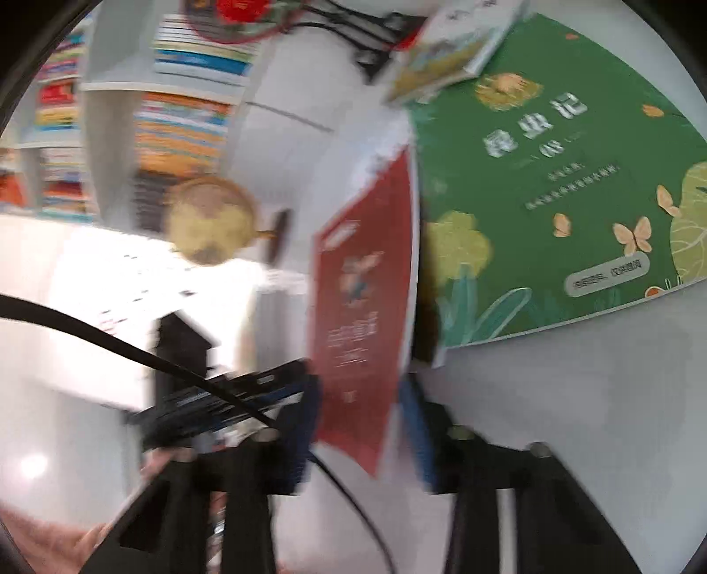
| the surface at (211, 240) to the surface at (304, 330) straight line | 27.8 cm |
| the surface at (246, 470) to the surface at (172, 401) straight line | 16.9 cm |
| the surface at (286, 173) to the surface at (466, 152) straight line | 48.8 cm |
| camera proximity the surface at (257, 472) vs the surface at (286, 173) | The surface at (257, 472) |
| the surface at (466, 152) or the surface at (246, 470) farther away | The surface at (466, 152) |
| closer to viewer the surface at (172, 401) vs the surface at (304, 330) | The surface at (172, 401) |
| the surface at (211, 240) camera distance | 43.7 cm |
